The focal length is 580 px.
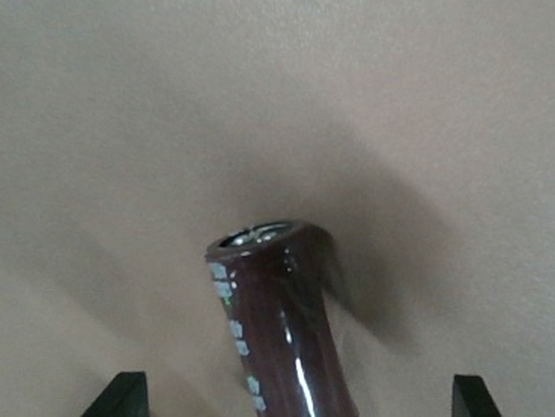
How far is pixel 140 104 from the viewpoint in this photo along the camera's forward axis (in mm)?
177

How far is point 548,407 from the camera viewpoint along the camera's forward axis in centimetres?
17.5

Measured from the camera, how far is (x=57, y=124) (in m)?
0.18

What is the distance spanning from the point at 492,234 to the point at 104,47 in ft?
0.42

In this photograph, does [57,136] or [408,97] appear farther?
[57,136]

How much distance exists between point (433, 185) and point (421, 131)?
0.02m

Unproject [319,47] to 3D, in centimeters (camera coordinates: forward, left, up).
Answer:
(16.5, -1.2, 4.6)

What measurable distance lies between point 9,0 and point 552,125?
162 mm

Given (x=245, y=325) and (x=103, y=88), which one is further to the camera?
(x=103, y=88)

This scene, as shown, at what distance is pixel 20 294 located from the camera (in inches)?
7.75

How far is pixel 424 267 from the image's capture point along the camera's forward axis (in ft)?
0.57

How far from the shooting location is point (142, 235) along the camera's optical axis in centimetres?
18.6

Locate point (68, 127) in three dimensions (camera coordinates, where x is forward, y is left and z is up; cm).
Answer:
(18.2, 6.3, 2.5)

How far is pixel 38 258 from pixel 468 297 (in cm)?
13.5

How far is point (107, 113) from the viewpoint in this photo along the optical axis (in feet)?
0.59

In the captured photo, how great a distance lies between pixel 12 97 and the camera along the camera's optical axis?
0.602ft

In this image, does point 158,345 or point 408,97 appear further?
point 158,345

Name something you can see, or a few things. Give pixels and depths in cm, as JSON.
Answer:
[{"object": "capacitor", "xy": [283, 340], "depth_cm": 15.6}]
